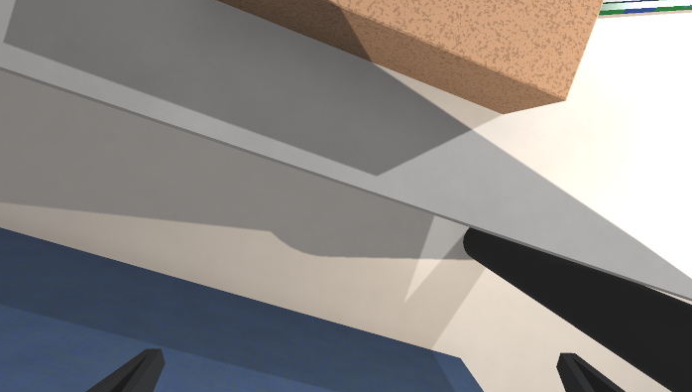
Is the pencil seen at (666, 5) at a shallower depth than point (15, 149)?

Yes.

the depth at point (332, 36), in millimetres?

259

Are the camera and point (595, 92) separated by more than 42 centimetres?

No.

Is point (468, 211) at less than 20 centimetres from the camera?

No.

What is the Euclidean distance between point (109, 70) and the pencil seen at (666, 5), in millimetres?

358

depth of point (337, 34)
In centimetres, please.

25.1

